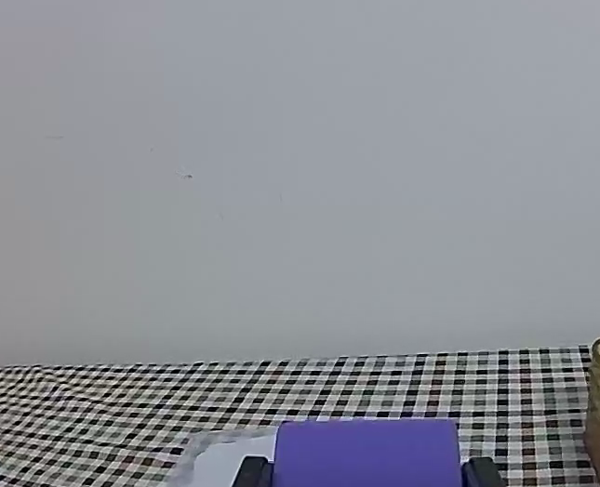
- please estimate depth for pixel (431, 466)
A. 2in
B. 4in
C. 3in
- B. 4in
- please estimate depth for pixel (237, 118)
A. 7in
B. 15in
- B. 15in
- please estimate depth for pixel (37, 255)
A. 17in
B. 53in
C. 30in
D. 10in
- A. 17in
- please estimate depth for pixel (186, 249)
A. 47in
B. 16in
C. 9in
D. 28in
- B. 16in
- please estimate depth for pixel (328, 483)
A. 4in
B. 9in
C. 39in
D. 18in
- A. 4in
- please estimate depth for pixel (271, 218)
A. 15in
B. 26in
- A. 15in
